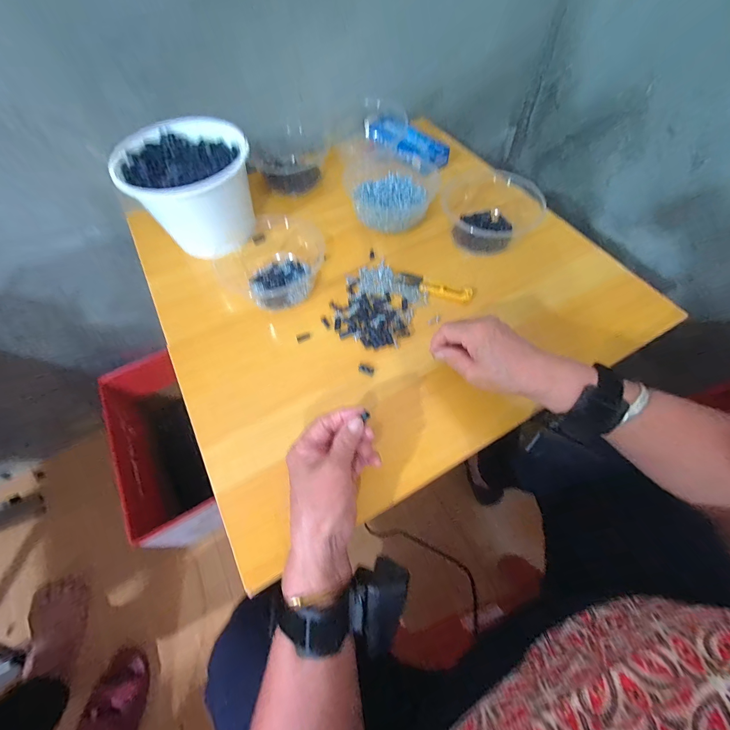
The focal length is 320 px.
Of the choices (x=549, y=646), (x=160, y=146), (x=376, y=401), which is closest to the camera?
(x=549, y=646)

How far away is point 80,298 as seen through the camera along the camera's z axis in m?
0.622

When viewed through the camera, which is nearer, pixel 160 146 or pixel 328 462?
pixel 328 462

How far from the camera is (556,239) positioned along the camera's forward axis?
0.479 metres

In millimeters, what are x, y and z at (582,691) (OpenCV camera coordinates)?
(120, 180, 178)

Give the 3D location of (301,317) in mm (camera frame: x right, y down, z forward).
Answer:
(-83, -61, 421)

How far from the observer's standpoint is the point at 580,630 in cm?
25.3

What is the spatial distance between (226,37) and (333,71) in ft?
0.515

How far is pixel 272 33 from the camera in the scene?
0.474m

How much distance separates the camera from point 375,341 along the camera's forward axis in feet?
1.310

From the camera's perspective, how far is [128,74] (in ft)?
1.447

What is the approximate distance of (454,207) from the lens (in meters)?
0.512

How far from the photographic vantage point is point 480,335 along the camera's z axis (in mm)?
301

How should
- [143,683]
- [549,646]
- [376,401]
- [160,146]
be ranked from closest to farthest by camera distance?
[549,646]
[376,401]
[160,146]
[143,683]

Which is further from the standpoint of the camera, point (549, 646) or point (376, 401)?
point (376, 401)

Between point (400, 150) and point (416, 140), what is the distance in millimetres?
32

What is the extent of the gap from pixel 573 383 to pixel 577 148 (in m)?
0.767

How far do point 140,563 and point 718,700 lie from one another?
971 mm

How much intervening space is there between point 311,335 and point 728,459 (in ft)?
1.304

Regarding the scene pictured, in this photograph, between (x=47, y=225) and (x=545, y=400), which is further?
(x=47, y=225)

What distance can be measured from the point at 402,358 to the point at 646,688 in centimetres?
30.1

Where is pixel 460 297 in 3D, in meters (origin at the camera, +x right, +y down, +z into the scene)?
(0.127, -0.089, 0.429)

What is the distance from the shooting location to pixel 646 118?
23.99 inches
